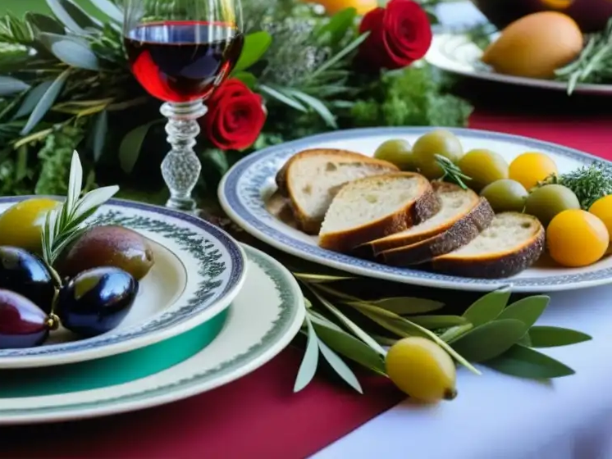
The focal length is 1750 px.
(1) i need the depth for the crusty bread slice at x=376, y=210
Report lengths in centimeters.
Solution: 100.0 cm
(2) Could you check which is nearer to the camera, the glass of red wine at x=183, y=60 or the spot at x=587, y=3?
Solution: the glass of red wine at x=183, y=60
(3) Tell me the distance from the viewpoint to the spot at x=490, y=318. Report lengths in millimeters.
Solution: 893 mm
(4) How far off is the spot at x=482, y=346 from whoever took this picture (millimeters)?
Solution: 879 mm
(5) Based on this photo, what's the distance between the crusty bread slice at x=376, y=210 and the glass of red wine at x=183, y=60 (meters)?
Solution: 0.146 m
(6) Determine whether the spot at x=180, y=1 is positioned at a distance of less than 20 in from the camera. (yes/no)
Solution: no
